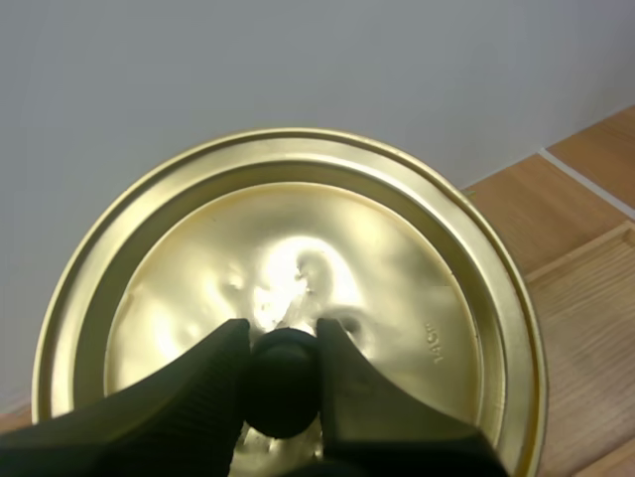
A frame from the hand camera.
Query: Which is closer to the camera if you compare the surface at 47,103 and the surface at 495,69?
Result: The surface at 47,103 is nearer the lens.
Query: Find the distance between the surface at 430,38 and the camera.
Result: Roughly 33.2 cm.
Query: Taking depth into account, what's the distance between the surface at 430,38 and the surface at 30,269?
Result: I get 39.1 cm.
Query: Please verify whether the lens is less than 6.5 cm from the surface at 86,296. Reply YES or NO.
Result: NO.
Query: Is the surface at 595,156 further away from the camera than the surface at 155,326? Reply YES or NO.
Result: YES.
Query: Does the surface at 30,269 lie beyond 10 cm of the camera? Reply YES or NO.
Result: YES.
Query: Estimate, in the real 3D scene, the distance from the surface at 86,296 to the surface at 595,156.
Result: Looks like 59.5 cm.
Query: Compute the norm of the vector from the surface at 155,326 to the surface at 495,69.
Result: Roughly 40.1 cm.
